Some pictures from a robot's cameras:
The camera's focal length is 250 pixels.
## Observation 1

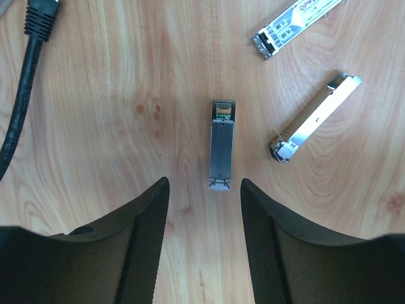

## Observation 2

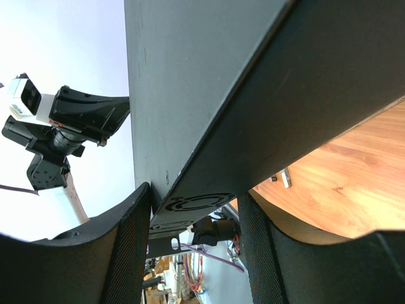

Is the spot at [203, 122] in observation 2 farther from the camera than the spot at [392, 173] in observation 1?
Nope.
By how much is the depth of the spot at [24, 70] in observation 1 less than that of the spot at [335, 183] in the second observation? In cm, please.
26.4 cm.
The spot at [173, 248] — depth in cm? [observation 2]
67.5 cm.
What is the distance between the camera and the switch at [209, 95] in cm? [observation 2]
5.7 cm.
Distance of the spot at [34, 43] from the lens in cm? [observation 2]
76.6 cm.
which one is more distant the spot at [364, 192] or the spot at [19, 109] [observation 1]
The spot at [364, 192].
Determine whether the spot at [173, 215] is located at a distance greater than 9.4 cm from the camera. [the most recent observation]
Yep.
